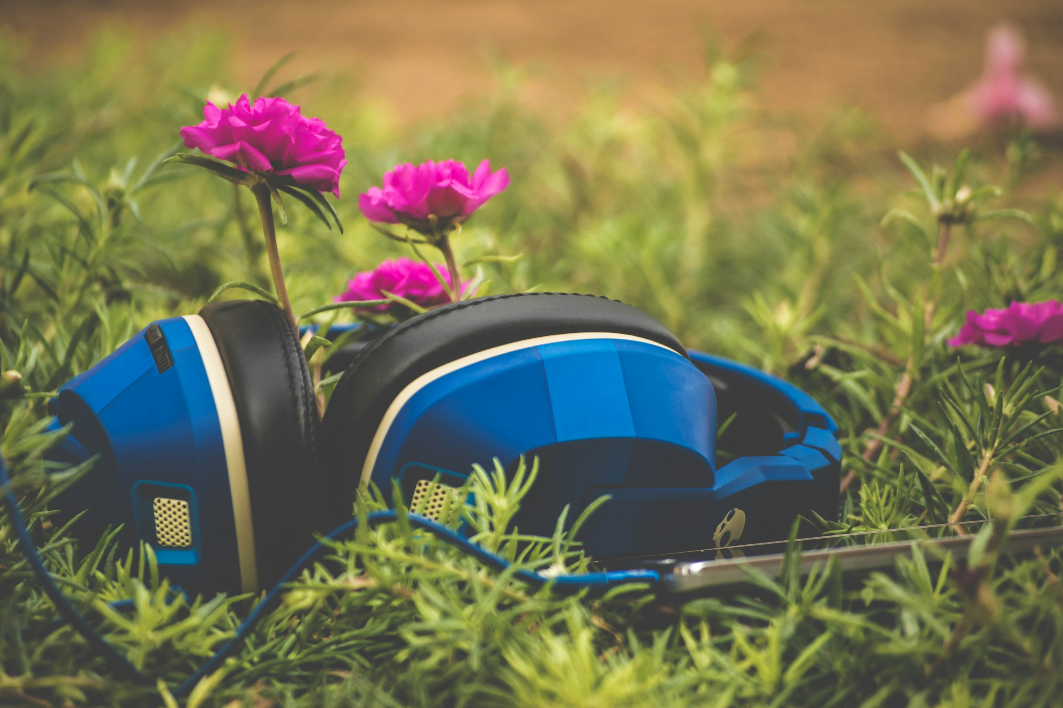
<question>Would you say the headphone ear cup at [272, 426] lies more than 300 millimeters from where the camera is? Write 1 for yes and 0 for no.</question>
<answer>0</answer>
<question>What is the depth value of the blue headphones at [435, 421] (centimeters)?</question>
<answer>Roughly 22.9 centimeters.</answer>
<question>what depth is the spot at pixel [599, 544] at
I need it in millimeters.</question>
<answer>Depth: 245 millimeters.</answer>
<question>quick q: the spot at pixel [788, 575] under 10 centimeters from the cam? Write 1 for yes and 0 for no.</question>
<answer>0</answer>
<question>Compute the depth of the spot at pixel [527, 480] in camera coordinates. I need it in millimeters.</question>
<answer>229 millimeters.</answer>
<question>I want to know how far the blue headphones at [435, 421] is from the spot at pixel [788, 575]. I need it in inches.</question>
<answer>Around 4.1 inches, point to point.</answer>
